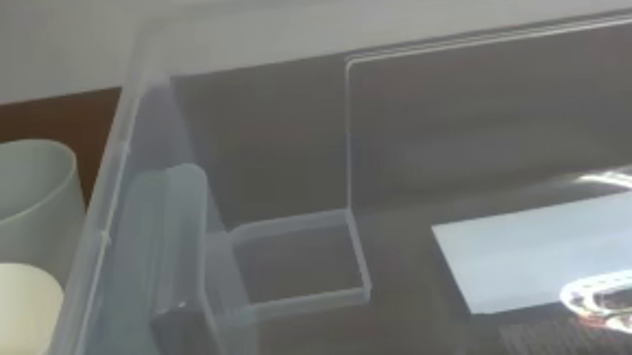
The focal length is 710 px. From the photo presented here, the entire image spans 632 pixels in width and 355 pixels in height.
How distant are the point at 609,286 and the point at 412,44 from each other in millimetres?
151

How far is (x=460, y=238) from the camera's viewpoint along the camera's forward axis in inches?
15.04

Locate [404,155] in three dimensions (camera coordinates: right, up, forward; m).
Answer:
(0.048, 0.012, 0.390)

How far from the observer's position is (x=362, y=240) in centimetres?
39.1

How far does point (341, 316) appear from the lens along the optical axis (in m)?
0.347

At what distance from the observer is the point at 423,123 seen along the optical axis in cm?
38.0

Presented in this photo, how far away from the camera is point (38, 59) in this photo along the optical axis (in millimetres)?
603

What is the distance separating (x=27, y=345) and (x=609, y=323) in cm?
25.0

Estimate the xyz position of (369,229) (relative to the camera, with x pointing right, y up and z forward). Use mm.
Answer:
(30, -29, 397)

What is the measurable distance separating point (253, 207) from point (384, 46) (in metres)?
0.117

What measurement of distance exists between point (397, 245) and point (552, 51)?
0.130 meters

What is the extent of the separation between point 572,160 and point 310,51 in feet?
0.546

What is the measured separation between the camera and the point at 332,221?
406mm

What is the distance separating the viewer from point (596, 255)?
0.359 meters

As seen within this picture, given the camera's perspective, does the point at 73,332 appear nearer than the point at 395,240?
Yes

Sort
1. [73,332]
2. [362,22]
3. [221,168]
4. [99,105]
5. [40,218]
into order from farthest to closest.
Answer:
[99,105] → [221,168] → [362,22] → [40,218] → [73,332]

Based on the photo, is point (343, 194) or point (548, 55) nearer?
point (548, 55)

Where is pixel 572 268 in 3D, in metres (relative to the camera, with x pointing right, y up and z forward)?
(0.127, -0.045, 0.353)

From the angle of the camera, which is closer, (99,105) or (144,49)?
(144,49)

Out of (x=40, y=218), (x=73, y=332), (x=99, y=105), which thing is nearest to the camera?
(x=73, y=332)

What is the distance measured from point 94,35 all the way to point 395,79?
0.335m

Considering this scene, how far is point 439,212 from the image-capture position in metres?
0.402

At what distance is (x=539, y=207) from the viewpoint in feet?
1.299
